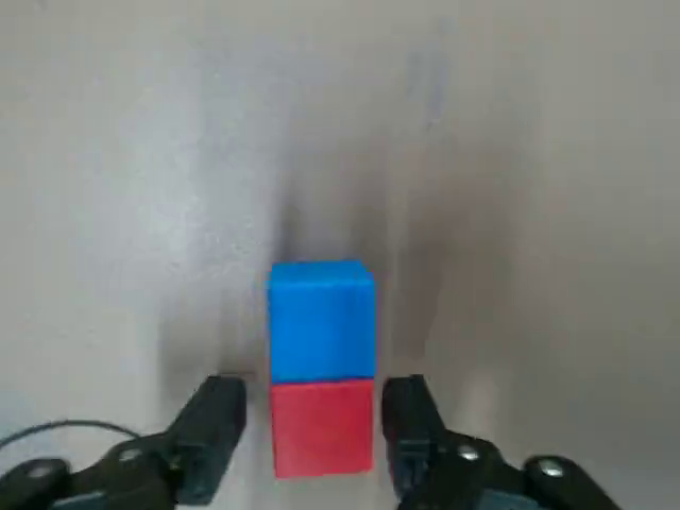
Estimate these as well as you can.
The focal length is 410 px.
Please tell me the depth of the tiny bright blue plain-faced cube seen at x=321, y=322 as seen from the camera. Tell me briefly. 13.4 centimeters from the camera.
Please tell me the depth of point x=288, y=233 as seen from the camera. Tell me briefly. 16.2 centimeters from the camera.
Please tell me the depth of the tiny bright red plain-faced cube seen at x=324, y=428 as seen from the camera. Tell me briefly. 13.6 centimeters from the camera.
Please tell me the depth of point x=553, y=128 as seen from the camera. Tell me briefly. 16.8 centimeters from the camera.
Please tell me the depth of point x=634, y=460 as seen from the camera. Tell me briefly. 19.3 centimeters from the camera.
Please tell me the depth of point x=281, y=203 as seen from the camera. Tell me briefly. 16.0 centimeters from the camera.
how far away is point x=105, y=17 from the camera in this shot
Tell me briefly. I'd estimate 14.5 centimeters.
I'm wondering how far the tiny bright red plain-faced cube seen at x=324, y=428 is from the tiny bright blue plain-faced cube seen at x=321, y=322. Tell me briefly. I'd say 3.6 centimeters.
